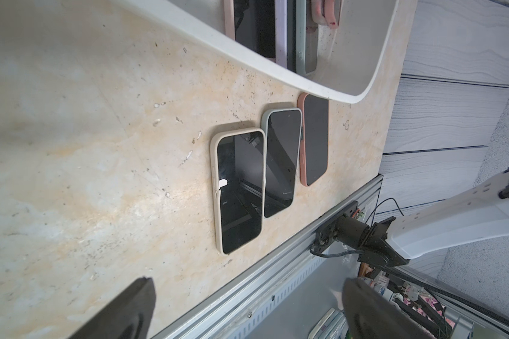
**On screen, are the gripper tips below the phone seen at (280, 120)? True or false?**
true

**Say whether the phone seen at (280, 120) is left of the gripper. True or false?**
false

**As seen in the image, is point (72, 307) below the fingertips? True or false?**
true

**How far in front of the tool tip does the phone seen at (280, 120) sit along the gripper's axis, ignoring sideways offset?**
19.9cm

